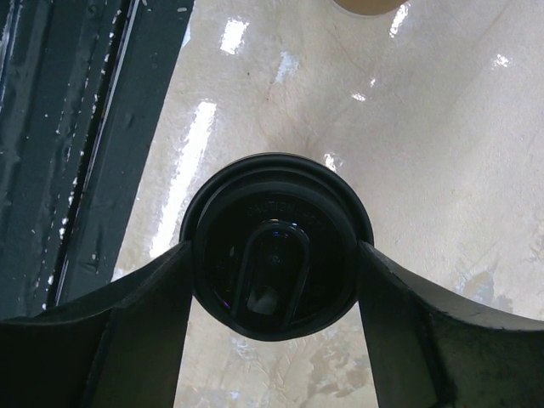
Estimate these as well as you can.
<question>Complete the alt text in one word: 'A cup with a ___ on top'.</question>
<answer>Lid</answer>
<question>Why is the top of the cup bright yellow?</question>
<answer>The top of the cup is black, not yellow.</answer>
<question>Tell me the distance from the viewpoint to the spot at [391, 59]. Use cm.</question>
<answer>22.0</answer>
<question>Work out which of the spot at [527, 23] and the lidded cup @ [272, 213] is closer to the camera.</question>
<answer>lidded cup @ [272, 213]</answer>
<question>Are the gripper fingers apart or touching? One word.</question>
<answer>Apart</answer>
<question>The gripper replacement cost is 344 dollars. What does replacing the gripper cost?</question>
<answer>Replacing the gripper costs 344 dollars.</answer>
